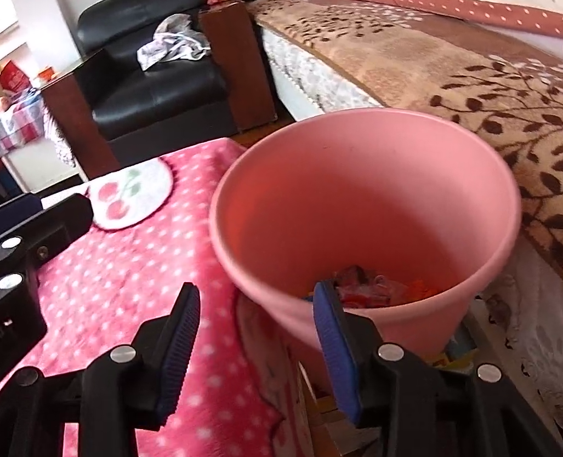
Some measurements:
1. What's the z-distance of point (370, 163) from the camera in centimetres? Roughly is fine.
32 centimetres
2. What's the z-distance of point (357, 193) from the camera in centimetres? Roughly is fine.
34 centimetres
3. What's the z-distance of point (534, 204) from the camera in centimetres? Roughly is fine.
22 centimetres
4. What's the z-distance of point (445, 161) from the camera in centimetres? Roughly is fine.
27 centimetres
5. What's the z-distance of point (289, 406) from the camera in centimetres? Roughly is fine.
27 centimetres
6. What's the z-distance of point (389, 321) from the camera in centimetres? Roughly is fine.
15 centimetres
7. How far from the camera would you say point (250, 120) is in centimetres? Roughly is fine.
134 centimetres
